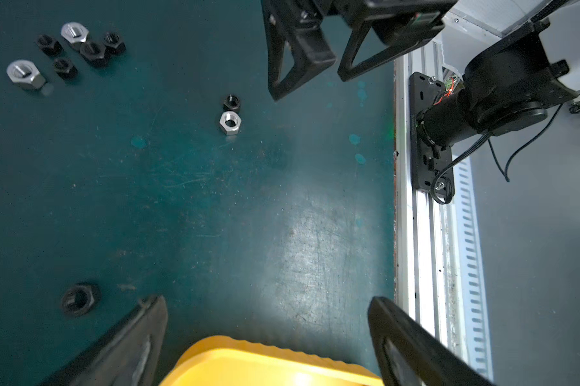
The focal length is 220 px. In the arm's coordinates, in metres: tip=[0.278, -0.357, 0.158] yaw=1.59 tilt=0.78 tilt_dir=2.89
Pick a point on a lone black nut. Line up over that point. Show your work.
Lone black nut: pixel (79, 299)
Where the gripper would land: (233, 275)
Error right in the picture ≈ -0.134 m
Error up in the picture ≈ -0.014 m
Picture right, in the arm's axes = (cos(yaw), sin(yaw)) = (cos(1.59), sin(1.59)) = (-0.019, 1.000)
Picture up, in the arm's axes = (-sin(yaw), cos(yaw)) = (-1.000, -0.019)
Move = error right × picture right + error up × picture up = -0.134 × (-0.019, 1.000) + (-0.014) × (-1.000, -0.019) = (0.017, -0.134) m
Goal = tip + move = (0.278, -0.357) + (0.017, -0.134) = (0.295, -0.491) m
Distance to move = √(0.017² + (-0.134)²) = 0.135 m
Lined up before moving (within 0.02 m)? 0.135 ≥ 0.02, so no
